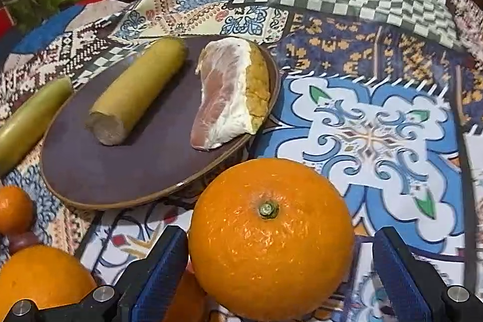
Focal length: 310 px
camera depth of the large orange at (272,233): 4 inches
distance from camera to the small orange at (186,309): 4 inches
